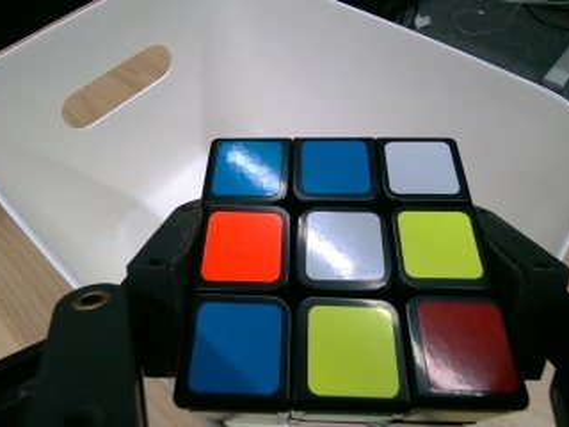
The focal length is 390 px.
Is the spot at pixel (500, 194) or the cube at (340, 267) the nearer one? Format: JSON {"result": "cube at (340, 267)"}
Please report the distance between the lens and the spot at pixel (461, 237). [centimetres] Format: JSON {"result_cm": 7.8}
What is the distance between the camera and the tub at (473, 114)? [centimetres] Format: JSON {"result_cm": 19.1}
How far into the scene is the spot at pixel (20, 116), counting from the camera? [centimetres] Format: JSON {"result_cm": 21.9}
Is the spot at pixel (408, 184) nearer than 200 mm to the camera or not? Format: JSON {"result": true}
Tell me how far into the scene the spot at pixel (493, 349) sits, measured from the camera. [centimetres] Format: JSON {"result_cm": 6.5}
